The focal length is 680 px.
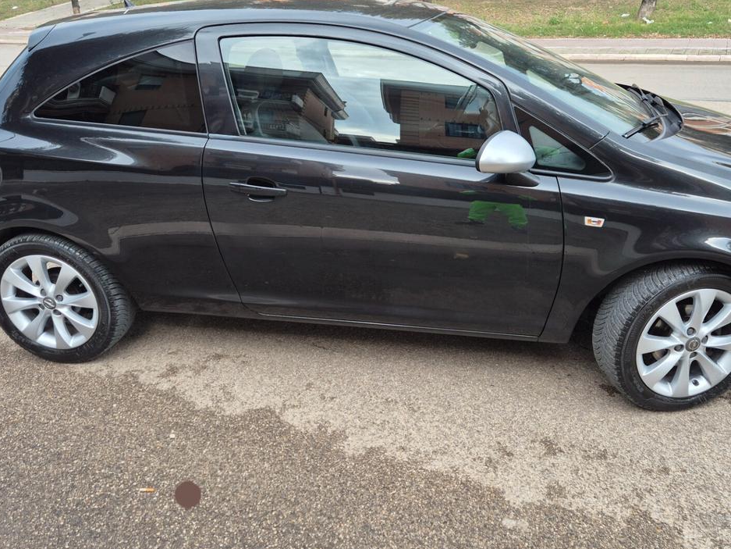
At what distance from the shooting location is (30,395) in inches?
129

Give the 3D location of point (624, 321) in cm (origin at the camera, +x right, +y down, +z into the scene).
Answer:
(105, 19, 272)

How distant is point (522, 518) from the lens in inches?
95.3

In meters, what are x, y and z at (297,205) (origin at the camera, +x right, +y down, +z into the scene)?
(-0.28, -0.29, 2.90)

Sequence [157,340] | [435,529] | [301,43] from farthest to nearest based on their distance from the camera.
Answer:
[157,340] → [301,43] → [435,529]

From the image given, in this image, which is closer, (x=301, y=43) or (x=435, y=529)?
(x=435, y=529)

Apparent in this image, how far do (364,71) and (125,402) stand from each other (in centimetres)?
182

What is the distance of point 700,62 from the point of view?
42.0ft

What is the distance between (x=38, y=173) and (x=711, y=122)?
325 centimetres

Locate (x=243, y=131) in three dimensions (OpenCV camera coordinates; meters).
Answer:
(-0.53, -0.62, 2.95)

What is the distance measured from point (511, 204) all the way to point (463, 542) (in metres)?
1.25

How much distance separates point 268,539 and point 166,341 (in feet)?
5.15

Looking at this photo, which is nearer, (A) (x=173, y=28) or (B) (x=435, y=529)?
(B) (x=435, y=529)

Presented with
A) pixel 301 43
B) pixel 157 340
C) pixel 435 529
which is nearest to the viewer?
pixel 435 529

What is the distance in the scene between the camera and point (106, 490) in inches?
105

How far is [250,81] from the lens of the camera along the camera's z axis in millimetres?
2953

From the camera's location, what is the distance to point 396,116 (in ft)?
9.31

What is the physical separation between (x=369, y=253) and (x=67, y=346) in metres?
1.62

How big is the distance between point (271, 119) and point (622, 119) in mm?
1555

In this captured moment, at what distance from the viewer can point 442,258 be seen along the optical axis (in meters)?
2.84

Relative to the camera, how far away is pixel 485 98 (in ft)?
8.99

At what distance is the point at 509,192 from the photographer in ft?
8.72

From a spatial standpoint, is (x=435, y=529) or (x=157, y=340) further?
(x=157, y=340)
